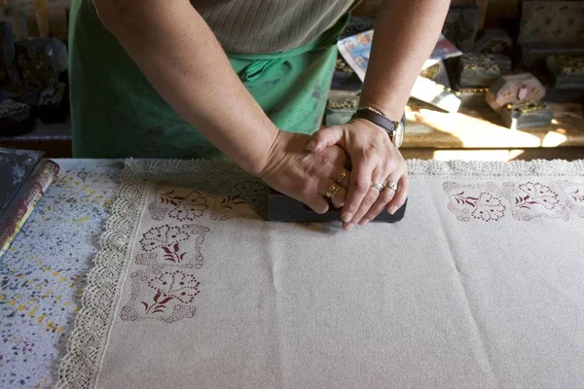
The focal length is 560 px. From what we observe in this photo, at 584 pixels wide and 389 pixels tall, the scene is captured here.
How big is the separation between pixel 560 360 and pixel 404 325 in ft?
0.59

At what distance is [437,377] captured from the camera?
2.06 ft

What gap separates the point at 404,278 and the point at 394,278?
13 mm

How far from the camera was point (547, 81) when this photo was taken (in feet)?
6.56

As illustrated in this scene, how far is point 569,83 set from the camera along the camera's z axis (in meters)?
1.95

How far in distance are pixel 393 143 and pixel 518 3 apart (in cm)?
154

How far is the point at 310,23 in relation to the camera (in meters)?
0.93

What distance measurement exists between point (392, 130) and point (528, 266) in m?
0.29

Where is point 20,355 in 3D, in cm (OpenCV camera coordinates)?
(-31, 18, 64)

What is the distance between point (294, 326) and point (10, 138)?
1.65 m

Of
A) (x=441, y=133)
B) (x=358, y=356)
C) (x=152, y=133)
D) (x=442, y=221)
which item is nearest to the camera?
(x=358, y=356)

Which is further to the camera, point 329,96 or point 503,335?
point 329,96

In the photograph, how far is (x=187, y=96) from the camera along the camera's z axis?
0.73m

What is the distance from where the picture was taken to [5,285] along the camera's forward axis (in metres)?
0.73

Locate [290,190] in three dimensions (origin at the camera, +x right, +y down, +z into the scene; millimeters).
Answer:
(-2, -6, 820)

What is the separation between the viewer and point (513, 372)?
63cm

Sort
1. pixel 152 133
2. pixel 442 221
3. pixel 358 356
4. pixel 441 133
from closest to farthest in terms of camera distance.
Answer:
pixel 358 356 → pixel 442 221 → pixel 152 133 → pixel 441 133

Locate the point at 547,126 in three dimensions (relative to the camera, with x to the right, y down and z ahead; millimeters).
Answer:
(872, -231, 1927)

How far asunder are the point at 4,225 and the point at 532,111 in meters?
1.67

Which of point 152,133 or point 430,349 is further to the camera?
point 152,133

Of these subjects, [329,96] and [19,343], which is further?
[329,96]

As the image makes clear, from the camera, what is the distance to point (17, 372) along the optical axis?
620 millimetres

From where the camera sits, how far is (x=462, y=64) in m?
1.98
